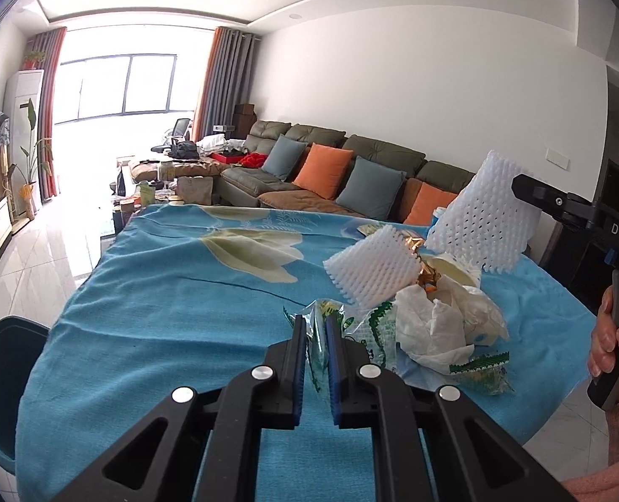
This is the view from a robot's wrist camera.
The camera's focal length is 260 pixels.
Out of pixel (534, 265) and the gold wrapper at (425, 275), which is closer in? the gold wrapper at (425, 275)
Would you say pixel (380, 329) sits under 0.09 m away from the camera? no
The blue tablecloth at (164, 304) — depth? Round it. 0.21 m
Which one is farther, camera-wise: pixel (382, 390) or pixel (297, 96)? pixel (297, 96)
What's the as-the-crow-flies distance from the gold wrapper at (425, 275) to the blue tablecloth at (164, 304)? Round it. 0.24 m
